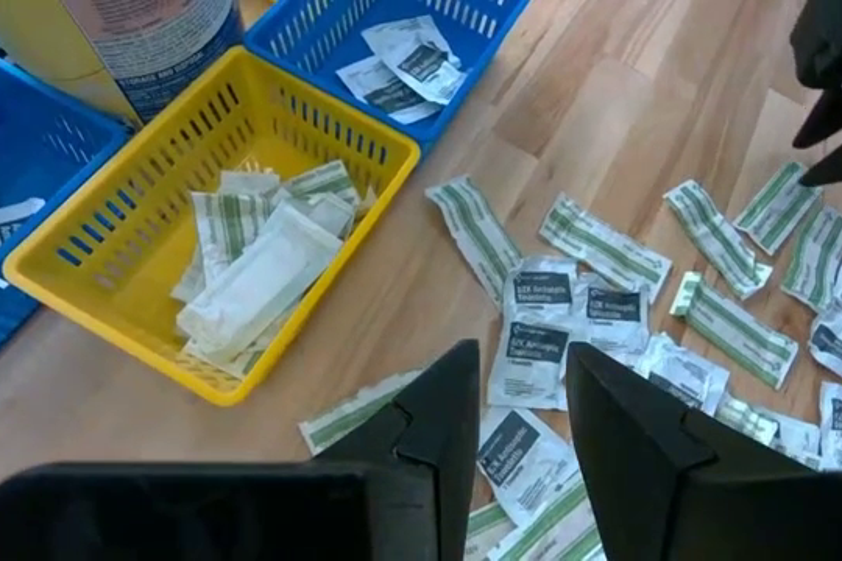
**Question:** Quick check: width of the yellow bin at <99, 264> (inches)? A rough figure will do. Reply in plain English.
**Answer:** Probably around 5 inches.

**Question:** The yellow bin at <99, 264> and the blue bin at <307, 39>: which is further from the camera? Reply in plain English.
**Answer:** The farther one is the blue bin.

